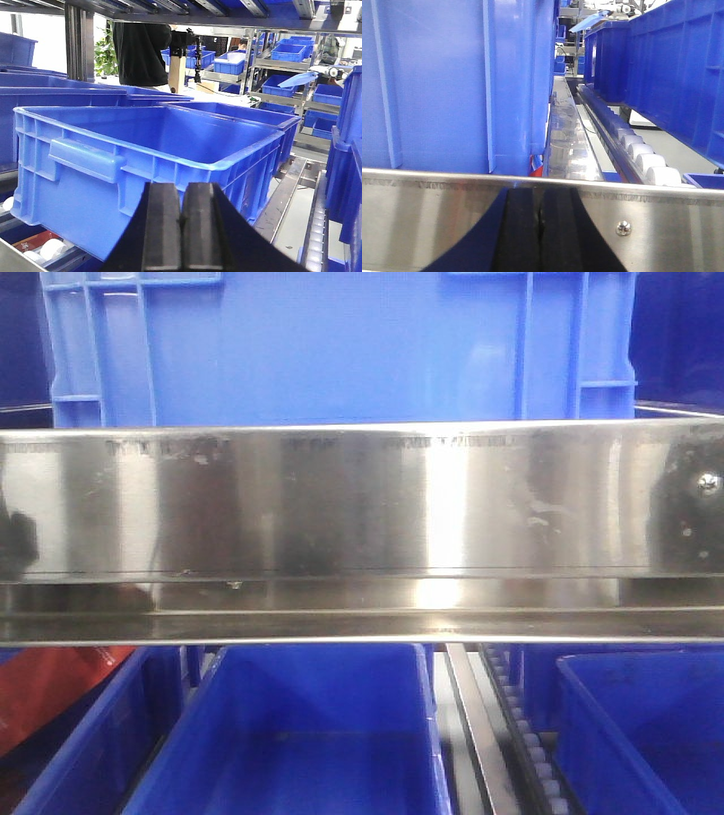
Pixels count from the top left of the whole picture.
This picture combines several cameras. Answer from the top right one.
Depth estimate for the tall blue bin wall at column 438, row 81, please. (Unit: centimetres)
20.8 cm
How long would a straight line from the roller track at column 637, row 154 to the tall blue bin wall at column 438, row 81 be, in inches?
9.6 in
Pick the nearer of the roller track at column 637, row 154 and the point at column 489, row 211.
the point at column 489, row 211
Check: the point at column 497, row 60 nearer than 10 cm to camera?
no
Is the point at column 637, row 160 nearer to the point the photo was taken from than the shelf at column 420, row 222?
no
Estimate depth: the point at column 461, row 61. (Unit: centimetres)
20.1 cm
